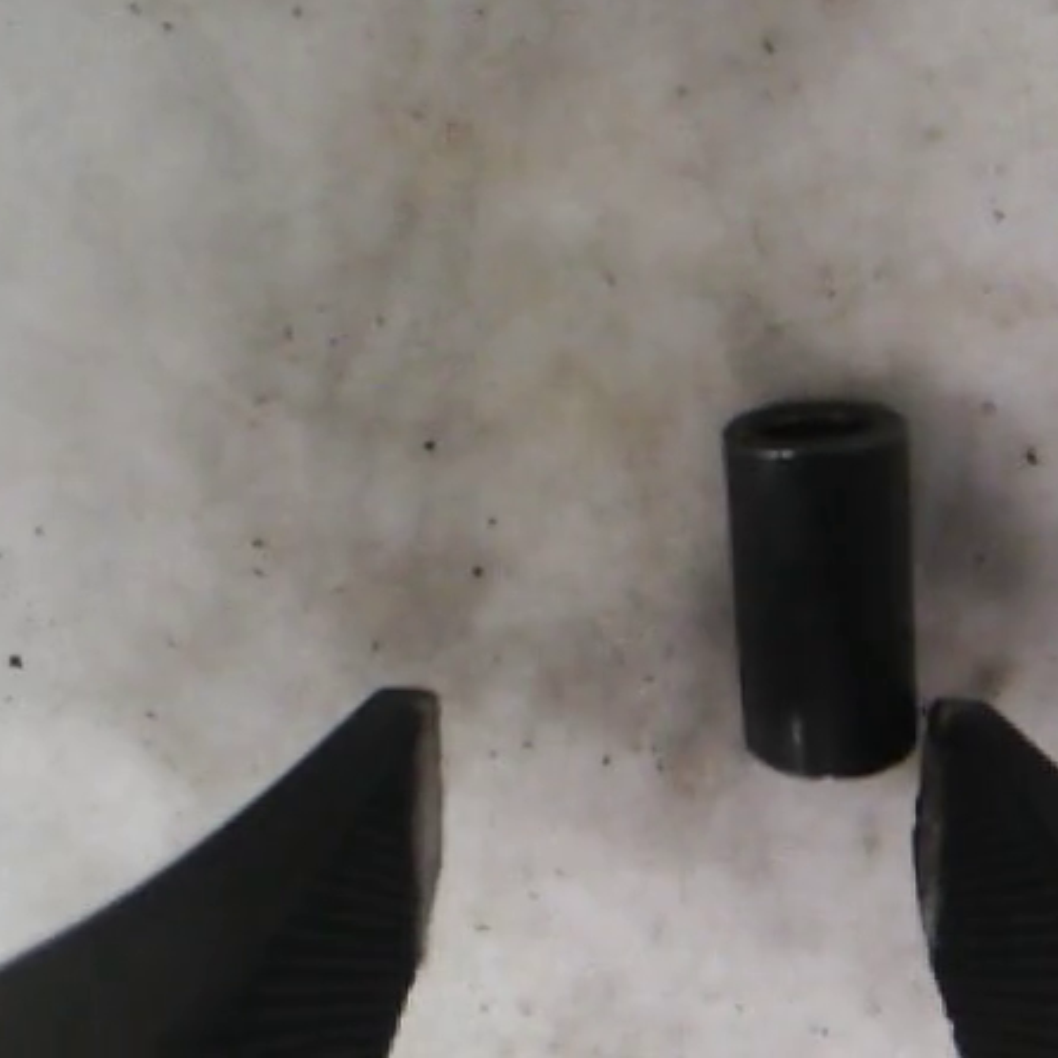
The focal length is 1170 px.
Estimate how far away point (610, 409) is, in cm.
12.1
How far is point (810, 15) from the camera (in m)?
0.110
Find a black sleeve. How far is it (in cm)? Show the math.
Location: (824, 587)
Edge pixels: (815, 402), (826, 777)
Apparent span = √((826 − 815)² + (777 − 402)²) = 375 px
Actual span ≈ 3.7 cm
Distance from the camera = focal length × actual span ÷ apparent span = 1170 × 3.7 ÷ 375 = 11.5 cm
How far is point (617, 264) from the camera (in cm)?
11.7
